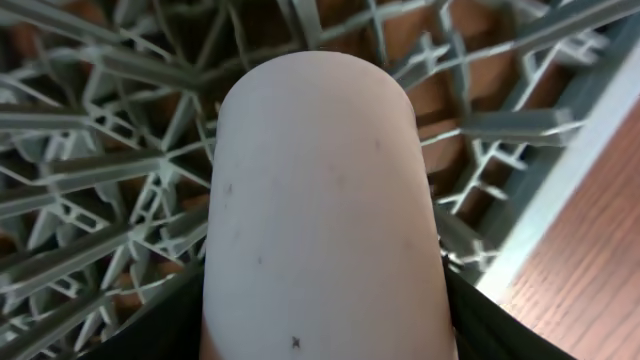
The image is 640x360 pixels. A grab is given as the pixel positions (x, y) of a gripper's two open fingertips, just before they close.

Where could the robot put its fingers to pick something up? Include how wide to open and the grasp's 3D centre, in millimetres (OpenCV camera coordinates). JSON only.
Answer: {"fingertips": [[117, 24], [177, 115]], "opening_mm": 48, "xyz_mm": [-76, -49, 145]}

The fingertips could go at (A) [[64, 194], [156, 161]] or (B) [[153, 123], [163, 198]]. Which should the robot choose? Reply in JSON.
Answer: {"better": "A", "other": "misses"}

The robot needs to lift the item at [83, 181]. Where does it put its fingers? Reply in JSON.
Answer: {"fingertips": [[97, 130], [115, 204]]}

